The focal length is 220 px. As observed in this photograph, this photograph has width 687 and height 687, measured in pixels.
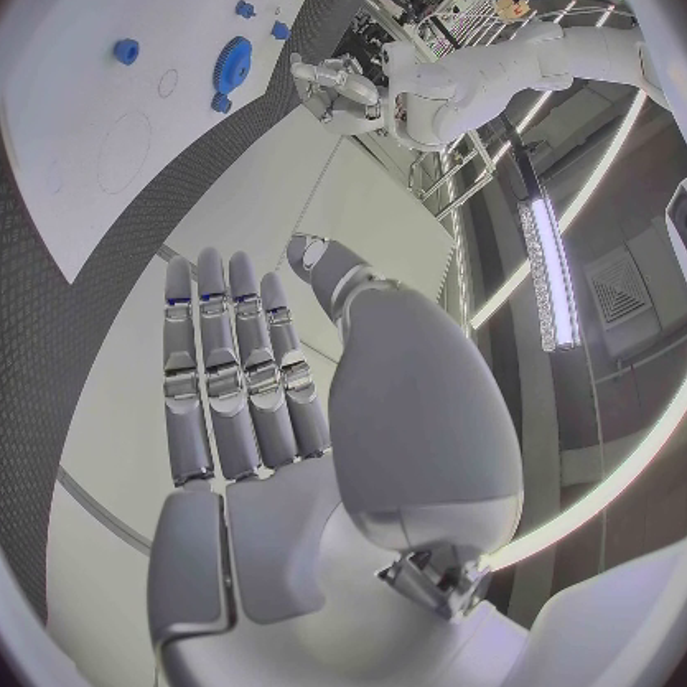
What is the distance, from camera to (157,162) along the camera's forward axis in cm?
16.6

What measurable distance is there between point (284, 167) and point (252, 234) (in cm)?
36.9

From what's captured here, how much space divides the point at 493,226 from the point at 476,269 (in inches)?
20.09

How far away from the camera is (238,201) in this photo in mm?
971

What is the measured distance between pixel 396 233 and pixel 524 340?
166.9 centimetres

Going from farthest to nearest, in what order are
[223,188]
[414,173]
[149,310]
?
[414,173] > [223,188] > [149,310]

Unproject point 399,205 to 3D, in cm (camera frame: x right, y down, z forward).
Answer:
(35.3, -68.6, 125.7)

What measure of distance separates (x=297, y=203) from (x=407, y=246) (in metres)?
0.70

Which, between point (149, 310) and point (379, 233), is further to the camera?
point (379, 233)

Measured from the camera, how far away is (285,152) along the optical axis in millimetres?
1054

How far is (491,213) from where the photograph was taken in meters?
2.31

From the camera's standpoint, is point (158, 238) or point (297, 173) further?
point (297, 173)

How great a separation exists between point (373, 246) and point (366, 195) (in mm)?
258

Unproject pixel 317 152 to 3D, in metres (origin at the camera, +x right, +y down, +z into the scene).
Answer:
(-0.156, -0.913, 1.132)

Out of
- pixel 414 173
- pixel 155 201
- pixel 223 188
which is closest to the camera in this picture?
pixel 155 201

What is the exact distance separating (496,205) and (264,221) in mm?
2830

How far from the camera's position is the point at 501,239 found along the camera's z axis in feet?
7.13

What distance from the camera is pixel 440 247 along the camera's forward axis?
1.34 meters

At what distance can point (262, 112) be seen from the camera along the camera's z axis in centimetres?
36.4

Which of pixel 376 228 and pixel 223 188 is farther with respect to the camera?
pixel 376 228

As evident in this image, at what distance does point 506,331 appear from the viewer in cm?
203.2

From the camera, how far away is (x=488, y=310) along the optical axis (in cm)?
152.1

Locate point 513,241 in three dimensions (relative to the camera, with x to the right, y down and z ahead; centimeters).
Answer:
(196.4, -90.8, 202.3)
